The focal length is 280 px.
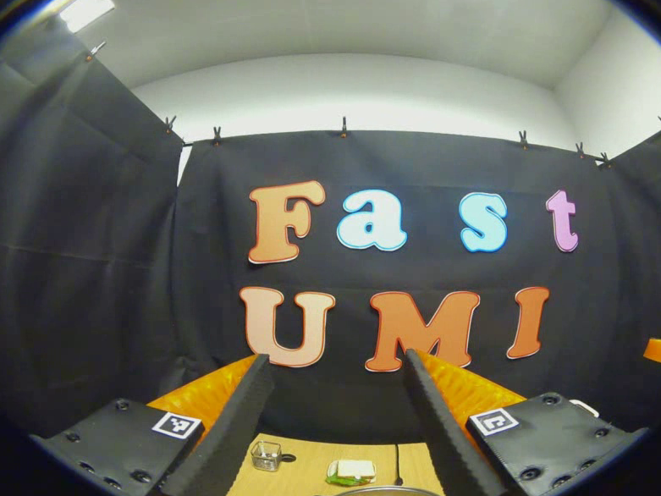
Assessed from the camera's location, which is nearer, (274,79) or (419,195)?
(419,195)

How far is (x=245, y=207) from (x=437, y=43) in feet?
5.85

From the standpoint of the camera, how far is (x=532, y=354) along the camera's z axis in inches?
27.65

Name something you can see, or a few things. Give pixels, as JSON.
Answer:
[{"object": "cup", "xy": [267, 454]}, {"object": "wall", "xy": [69, 267]}]

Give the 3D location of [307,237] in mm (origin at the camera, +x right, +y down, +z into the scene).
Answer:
(-75, -39, 885)

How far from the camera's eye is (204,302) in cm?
94.9

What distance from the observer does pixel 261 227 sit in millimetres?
919

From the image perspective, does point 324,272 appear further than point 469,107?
No

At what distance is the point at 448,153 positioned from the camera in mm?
840

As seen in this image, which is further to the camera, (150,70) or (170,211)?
(150,70)

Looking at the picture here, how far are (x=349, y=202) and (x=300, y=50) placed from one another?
60.16 inches

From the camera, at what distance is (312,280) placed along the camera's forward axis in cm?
85.0

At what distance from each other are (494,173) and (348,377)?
916 millimetres

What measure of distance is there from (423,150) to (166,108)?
171.7cm

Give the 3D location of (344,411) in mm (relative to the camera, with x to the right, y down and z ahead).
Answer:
(46, 611, 737)

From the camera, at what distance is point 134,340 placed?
66.4cm

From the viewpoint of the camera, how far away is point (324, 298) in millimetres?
817

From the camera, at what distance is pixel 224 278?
3.096 ft
